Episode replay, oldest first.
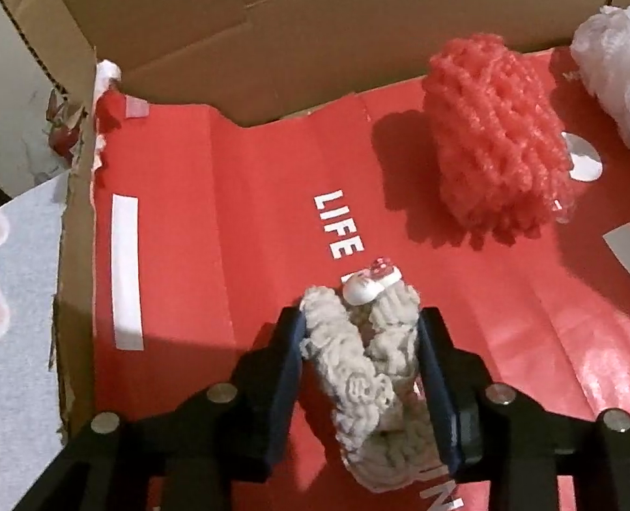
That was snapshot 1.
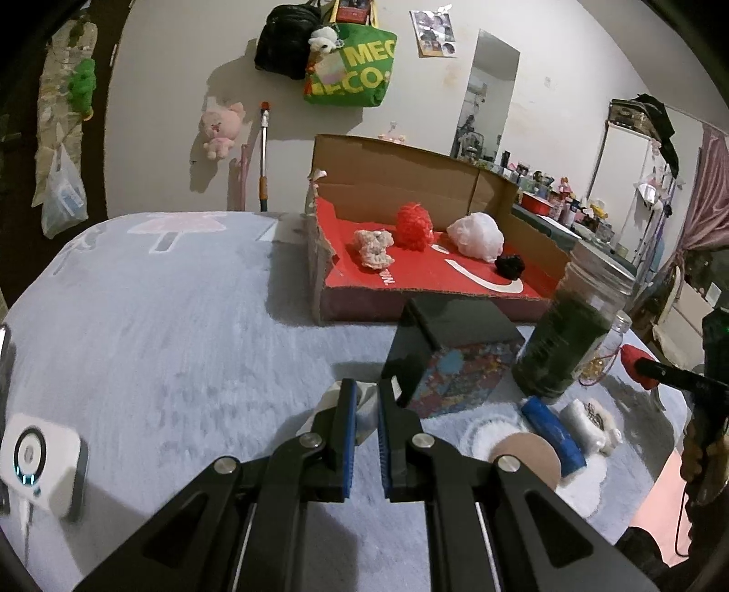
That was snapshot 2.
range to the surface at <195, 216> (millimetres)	357
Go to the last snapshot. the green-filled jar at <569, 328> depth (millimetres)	161
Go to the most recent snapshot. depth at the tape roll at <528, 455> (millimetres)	141
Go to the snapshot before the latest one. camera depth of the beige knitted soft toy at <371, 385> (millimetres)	106
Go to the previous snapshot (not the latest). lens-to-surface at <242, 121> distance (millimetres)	193
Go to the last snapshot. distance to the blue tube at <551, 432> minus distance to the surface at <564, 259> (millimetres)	-177
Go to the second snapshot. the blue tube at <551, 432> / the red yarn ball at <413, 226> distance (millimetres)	289
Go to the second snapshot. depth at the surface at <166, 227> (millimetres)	312
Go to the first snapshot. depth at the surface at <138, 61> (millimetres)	146
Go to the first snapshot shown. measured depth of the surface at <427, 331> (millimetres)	105
